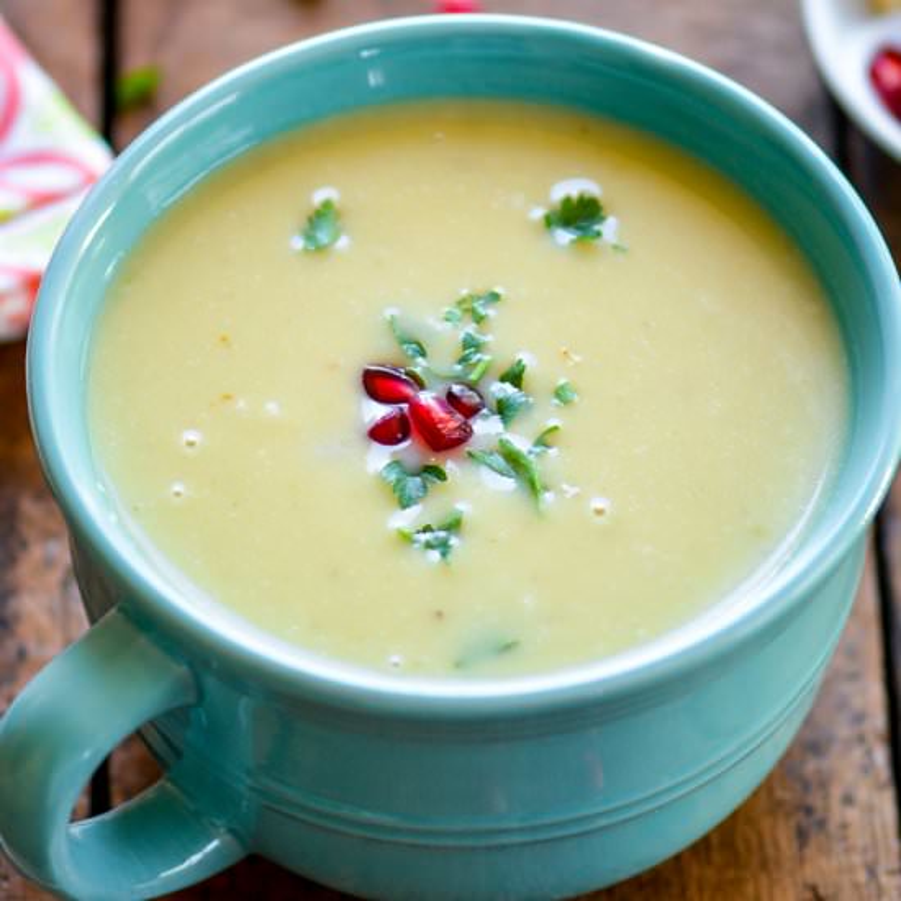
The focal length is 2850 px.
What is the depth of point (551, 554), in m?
0.381
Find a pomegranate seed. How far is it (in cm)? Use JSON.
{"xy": [438, 423], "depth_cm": 39.3}
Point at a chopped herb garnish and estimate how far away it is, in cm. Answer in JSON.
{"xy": [523, 467], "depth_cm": 38.9}
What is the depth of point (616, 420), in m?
0.395
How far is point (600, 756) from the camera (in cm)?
36.7
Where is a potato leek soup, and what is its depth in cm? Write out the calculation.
Position in the image: (469, 390)
Endpoints: (89, 384), (842, 397)
Size in pixels = √((842 - 89)² + (397 - 384)²) = 753 px
Physical size ≈ 10.6 cm
Depth = focal length · physical size / size in pixels = 2850 · 10.6 / 753 = 40.1 cm
